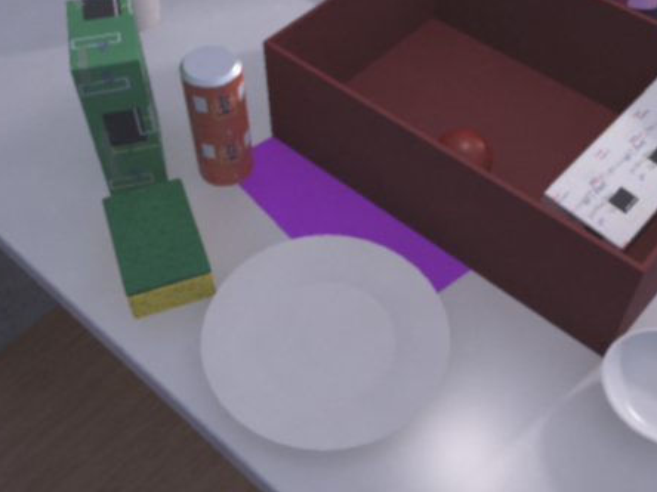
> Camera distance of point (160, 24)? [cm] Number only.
96.5
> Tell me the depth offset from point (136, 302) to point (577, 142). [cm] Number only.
13.3
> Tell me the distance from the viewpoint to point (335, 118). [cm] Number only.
75.2
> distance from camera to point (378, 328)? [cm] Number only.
70.8
